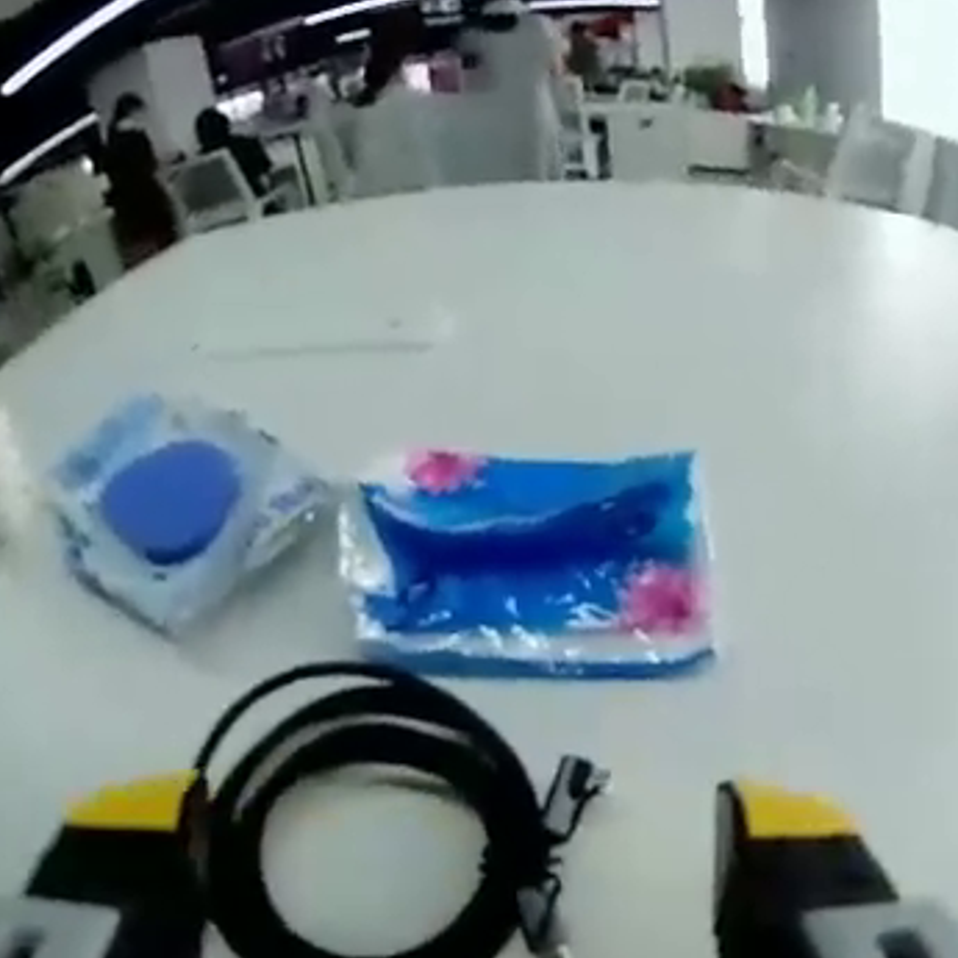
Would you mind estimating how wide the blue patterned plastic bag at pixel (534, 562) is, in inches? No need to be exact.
Roughly 5 in.
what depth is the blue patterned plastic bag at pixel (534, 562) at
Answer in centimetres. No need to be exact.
Roughly 22 cm.
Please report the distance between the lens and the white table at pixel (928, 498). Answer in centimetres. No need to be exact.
Roughly 22 cm.
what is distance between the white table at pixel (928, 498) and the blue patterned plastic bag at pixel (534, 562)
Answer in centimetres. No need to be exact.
Roughly 21 cm.
